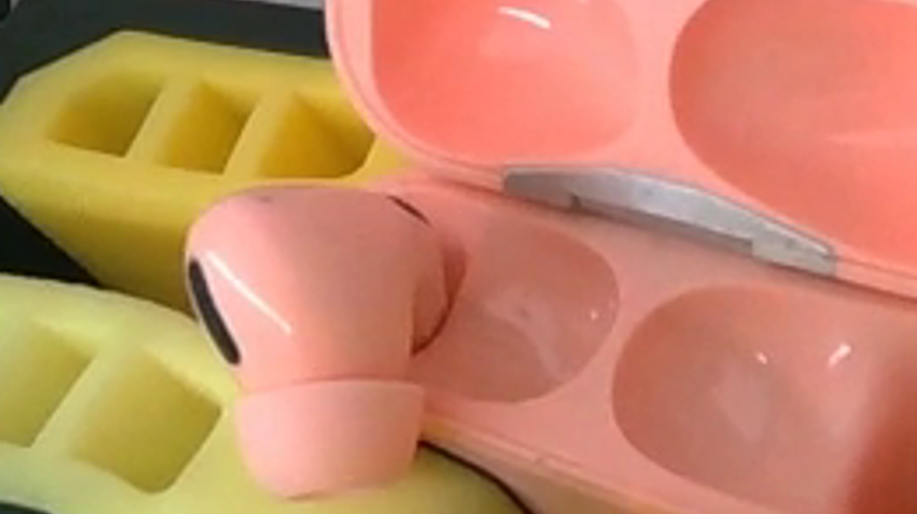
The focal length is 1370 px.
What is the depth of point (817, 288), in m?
0.092
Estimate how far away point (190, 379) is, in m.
0.110
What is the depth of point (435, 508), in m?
0.096
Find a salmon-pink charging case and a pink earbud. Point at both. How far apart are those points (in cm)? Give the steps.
Salmon-pink charging case: pixel (743, 173), depth ≈ 9.4 cm
Pink earbud: pixel (316, 284), depth ≈ 9.3 cm
Offset across the image ≈ 3.0 cm
Depth offset = 9.4 - 9.3 = 0.1 cm
Distance = √(offset across the image² + depth offset²) = √(3.0² + 0.1²) = 3.0 cm
